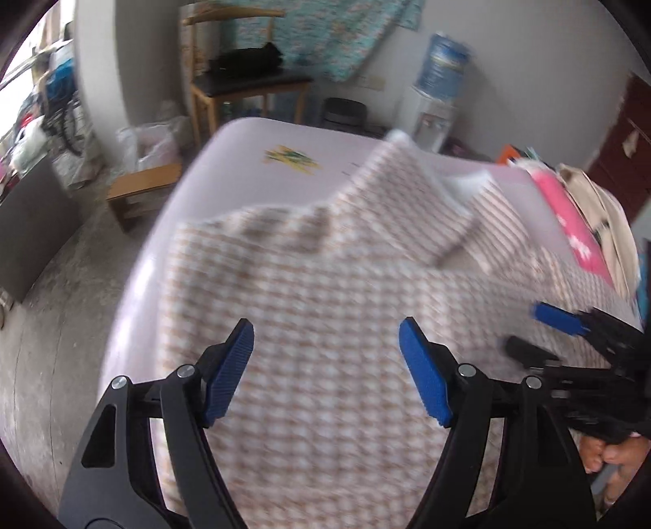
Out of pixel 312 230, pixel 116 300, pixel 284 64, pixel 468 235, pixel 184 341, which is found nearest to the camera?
pixel 184 341

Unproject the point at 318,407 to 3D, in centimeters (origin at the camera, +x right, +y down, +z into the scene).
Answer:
(-0.5, 8.9, 13.1)

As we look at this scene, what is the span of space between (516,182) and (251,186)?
0.448 m

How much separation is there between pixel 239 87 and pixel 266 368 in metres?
0.851

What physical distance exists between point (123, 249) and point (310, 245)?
875 millimetres

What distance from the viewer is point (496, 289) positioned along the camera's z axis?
0.612 ft

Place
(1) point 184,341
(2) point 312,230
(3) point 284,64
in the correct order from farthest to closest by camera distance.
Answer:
1. (3) point 284,64
2. (2) point 312,230
3. (1) point 184,341

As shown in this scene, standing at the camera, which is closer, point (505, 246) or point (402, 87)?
point (505, 246)

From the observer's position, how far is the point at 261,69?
0.733 metres

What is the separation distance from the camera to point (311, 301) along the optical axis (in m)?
0.167

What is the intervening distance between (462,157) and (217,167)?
1.798 metres

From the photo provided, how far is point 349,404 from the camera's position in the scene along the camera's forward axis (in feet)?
0.441

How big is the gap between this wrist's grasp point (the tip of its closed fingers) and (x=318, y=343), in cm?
2.9

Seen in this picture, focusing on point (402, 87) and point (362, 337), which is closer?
point (362, 337)

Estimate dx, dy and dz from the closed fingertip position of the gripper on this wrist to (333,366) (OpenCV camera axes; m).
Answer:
(0.004, 0.033, 0.016)

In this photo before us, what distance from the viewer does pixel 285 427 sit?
0.120 m

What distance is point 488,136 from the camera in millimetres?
1469

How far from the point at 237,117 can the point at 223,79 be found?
634 millimetres

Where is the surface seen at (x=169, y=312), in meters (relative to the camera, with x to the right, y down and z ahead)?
(-0.100, 0.034, 0.134)

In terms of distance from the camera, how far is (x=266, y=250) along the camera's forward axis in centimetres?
18.0

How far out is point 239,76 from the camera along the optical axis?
702 mm

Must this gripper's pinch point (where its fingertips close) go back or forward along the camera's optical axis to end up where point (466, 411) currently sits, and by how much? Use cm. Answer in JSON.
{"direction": "back", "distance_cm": 7.7}

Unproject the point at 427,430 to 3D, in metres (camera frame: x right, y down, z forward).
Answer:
(0.065, 0.111, 0.123)

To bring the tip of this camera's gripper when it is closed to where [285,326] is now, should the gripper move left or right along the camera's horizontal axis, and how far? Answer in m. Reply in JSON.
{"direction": "left", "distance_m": 0.026}

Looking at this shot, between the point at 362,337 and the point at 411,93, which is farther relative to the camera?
the point at 411,93

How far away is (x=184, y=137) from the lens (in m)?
0.986

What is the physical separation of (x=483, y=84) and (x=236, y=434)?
6.566 ft
